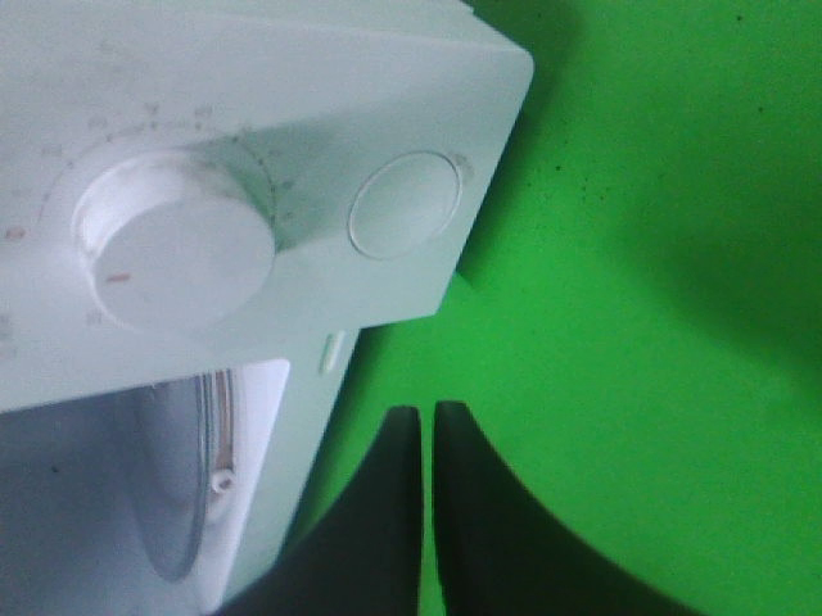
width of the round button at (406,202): 3 cm
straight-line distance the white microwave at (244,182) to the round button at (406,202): 4 cm
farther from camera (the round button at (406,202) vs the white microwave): the round button
